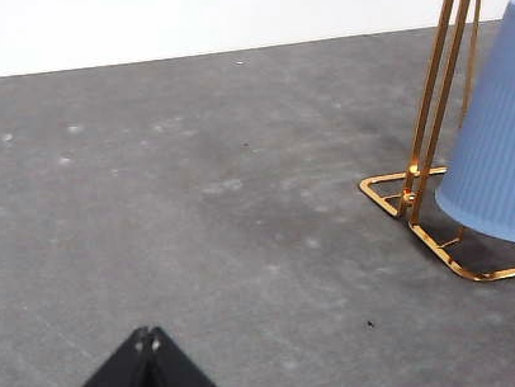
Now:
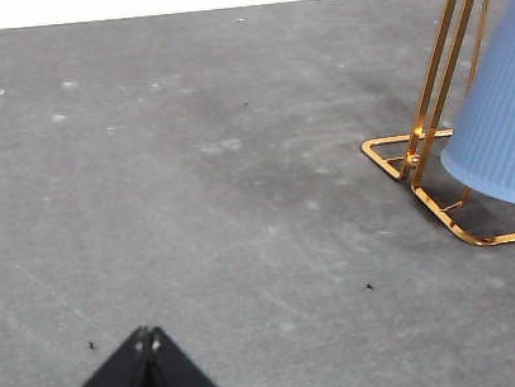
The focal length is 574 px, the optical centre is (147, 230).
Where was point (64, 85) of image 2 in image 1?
[69, 129]
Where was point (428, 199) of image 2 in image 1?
[426, 236]
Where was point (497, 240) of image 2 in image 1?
[496, 275]
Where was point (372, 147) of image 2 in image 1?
[369, 186]
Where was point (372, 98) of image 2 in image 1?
[369, 137]
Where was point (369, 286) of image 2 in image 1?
[370, 323]
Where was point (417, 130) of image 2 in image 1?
[412, 168]
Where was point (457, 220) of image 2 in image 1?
[455, 256]
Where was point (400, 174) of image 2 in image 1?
[397, 212]
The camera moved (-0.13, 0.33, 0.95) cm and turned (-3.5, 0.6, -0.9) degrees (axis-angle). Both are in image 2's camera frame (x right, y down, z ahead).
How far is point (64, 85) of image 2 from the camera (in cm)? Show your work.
Match in image 1: (69, 129)
Lens distortion: small
With the camera's turn undone = (69, 129) rotated by (3.5, -0.6, 0.9) degrees = (64, 91)
Parallax in y = 91 − 85 = 6 px, too small to triangulate
Depth ≈ 53.4 cm
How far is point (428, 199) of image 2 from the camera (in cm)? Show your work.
Match in image 1: (426, 236)
Lens distortion: small
With the camera's turn undone = (426, 236) rotated by (3.5, -0.6, 0.9) degrees = (419, 205)
Parallax in x = 419 − 428 = -9 px, too small to triangulate
Depth ≈ 35.9 cm
